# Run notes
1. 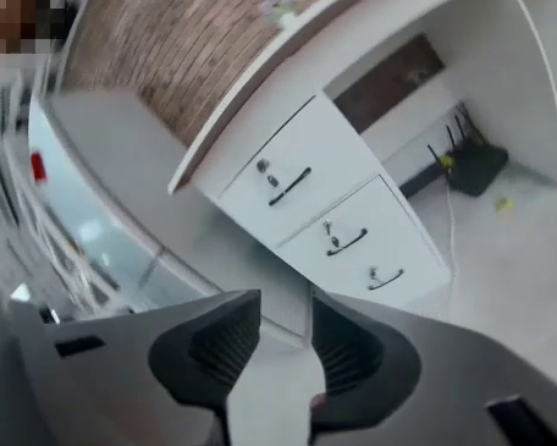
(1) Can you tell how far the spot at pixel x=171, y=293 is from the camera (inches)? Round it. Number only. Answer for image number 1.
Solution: 24
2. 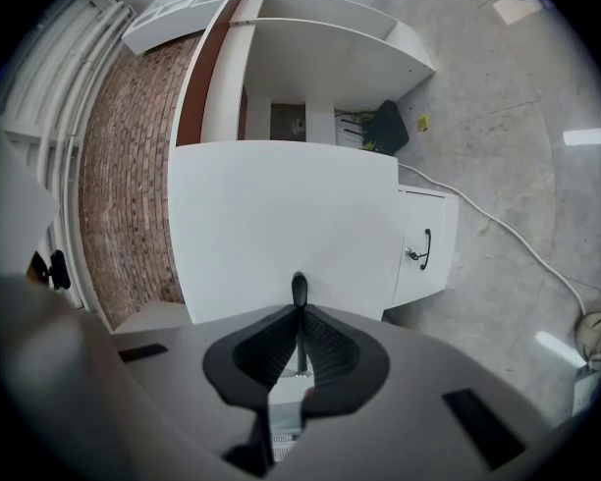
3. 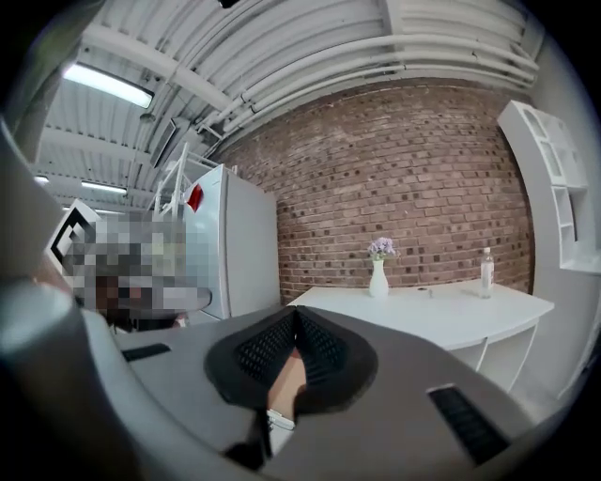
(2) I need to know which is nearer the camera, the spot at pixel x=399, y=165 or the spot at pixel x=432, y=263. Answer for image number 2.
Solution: spot at pixel x=432, y=263
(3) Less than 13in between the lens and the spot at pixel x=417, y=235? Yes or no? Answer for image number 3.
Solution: No
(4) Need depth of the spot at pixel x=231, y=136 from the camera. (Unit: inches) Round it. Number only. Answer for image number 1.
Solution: 13
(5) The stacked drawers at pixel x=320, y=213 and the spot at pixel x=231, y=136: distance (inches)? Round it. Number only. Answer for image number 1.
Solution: 9
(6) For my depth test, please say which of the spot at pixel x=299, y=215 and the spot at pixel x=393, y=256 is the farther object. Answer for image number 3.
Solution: spot at pixel x=299, y=215
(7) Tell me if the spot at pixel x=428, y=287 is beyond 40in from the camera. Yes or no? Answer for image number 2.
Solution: No
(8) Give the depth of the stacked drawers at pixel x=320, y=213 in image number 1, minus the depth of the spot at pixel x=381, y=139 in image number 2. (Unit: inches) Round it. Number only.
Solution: -10
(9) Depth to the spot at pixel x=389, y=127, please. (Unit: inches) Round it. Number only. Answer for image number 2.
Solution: 22
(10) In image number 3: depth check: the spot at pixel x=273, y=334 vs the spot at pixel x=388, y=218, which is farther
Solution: spot at pixel x=388, y=218
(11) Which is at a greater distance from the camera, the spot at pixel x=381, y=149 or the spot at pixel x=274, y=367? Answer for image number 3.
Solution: spot at pixel x=381, y=149
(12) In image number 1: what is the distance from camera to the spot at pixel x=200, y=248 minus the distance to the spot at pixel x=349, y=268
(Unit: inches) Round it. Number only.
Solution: 8
